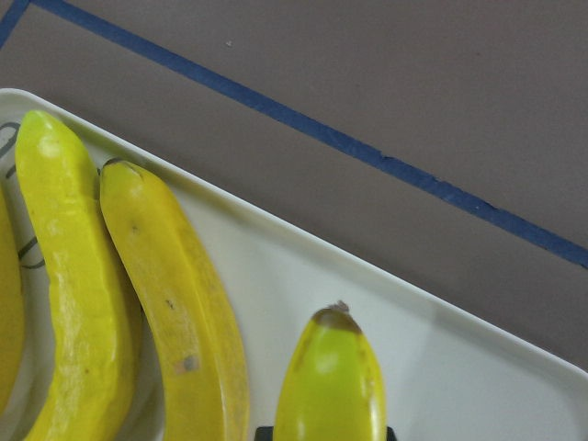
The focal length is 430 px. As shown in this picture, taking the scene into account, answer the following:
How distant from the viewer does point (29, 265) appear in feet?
0.773

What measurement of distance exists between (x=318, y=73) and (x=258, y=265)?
11.4 centimetres

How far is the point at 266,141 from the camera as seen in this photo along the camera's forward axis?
238 millimetres

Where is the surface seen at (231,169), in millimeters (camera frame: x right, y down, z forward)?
(-35, -30, 237)

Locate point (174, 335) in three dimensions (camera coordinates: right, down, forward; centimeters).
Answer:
(-5.4, 5.1, 19.2)

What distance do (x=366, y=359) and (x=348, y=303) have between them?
0.254 ft

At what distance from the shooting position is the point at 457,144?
0.767 feet

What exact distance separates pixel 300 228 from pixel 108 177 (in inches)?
3.93

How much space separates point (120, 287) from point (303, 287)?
90 mm

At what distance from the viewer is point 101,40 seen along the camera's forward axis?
9.89 inches

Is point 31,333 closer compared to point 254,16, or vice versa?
point 31,333

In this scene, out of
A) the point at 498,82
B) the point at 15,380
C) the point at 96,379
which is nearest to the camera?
the point at 96,379

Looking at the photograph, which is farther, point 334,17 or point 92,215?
point 334,17

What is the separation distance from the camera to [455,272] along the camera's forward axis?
0.224 meters

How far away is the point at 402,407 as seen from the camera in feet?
0.700

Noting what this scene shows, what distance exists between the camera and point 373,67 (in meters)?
0.242

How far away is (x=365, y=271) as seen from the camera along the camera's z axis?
0.220m

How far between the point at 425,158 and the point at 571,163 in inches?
3.06

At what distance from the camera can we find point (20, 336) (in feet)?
0.718

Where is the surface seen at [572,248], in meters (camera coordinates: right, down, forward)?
(0.146, 0.013, 0.223)

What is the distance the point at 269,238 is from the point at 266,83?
0.089m

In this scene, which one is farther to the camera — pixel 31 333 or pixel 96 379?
pixel 31 333

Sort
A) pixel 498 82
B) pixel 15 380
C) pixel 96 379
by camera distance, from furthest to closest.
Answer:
pixel 498 82, pixel 15 380, pixel 96 379
